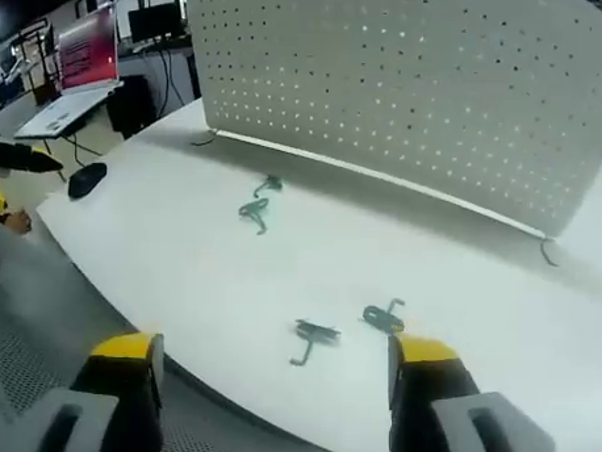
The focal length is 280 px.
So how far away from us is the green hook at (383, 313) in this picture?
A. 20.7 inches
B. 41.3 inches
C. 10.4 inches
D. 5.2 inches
C
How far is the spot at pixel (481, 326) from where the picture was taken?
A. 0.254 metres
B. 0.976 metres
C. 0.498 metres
A
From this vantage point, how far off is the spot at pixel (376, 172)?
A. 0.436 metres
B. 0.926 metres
A
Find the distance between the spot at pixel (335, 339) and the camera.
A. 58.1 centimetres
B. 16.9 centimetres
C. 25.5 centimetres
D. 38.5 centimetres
C
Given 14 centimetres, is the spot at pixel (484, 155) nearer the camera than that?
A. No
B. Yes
A
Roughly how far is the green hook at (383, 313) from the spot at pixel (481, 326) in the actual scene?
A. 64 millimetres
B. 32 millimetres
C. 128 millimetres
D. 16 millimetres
C
